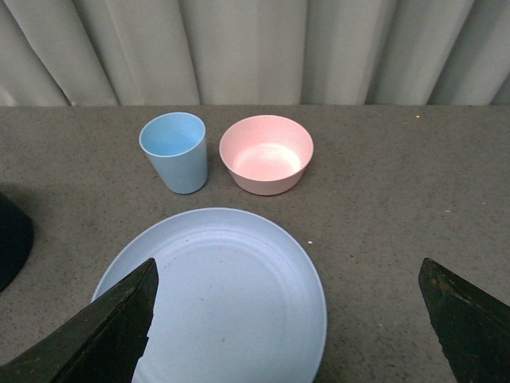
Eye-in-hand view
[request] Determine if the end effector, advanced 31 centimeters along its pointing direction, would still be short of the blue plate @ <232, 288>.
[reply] no
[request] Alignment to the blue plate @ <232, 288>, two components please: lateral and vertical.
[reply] left 3.3 centimeters, then down 17.9 centimeters
